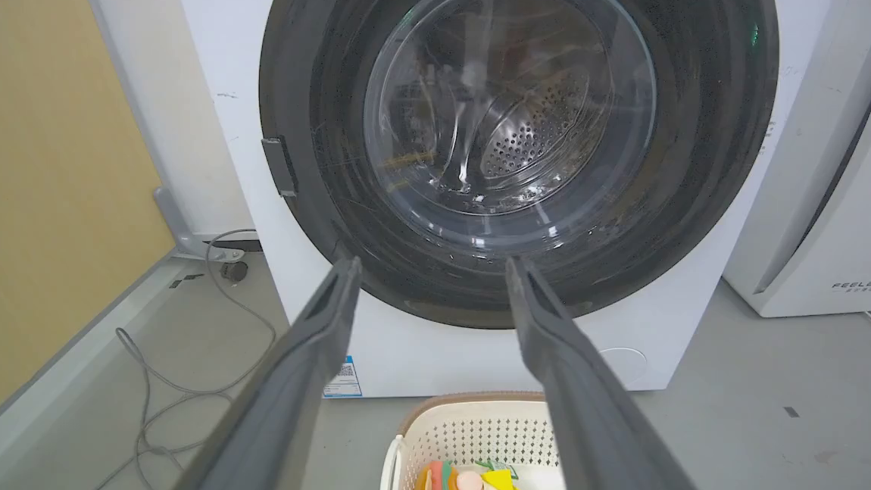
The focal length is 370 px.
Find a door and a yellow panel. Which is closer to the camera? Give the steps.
Door: pixel (703, 134), depth ~ 35.4 cm
Yellow panel: pixel (43, 172), depth ~ 66.7 cm
Compare the depths: 35.4 < 66.7
Closer to the camera: door
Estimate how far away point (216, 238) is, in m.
1.07
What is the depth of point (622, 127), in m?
0.41
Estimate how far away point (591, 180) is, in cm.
46.0
